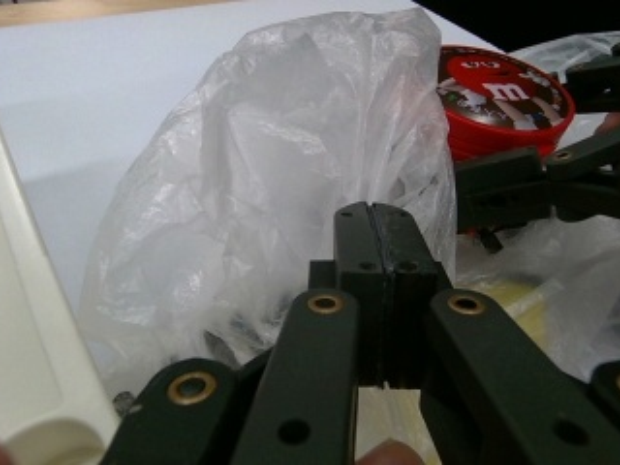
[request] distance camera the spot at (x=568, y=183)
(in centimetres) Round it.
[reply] 12
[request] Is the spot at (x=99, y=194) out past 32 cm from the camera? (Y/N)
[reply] N.
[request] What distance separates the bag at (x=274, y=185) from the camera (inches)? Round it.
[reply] 5
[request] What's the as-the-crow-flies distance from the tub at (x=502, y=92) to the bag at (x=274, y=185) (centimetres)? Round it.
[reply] 9
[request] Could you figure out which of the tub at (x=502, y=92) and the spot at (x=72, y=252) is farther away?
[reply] spot at (x=72, y=252)
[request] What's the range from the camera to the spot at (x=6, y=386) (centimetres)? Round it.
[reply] 14
